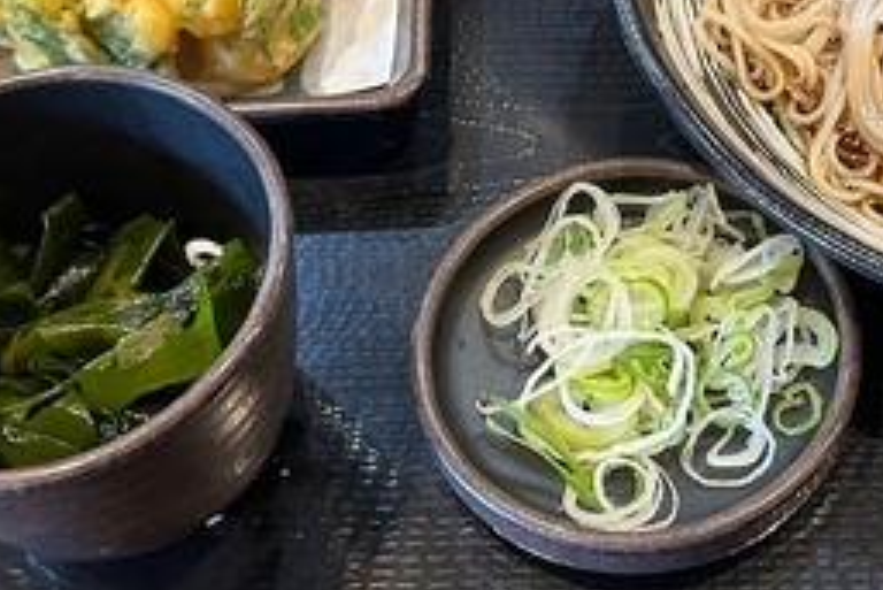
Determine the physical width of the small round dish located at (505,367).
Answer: 8.4 cm.
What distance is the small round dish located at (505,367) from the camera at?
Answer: 42.1 cm.
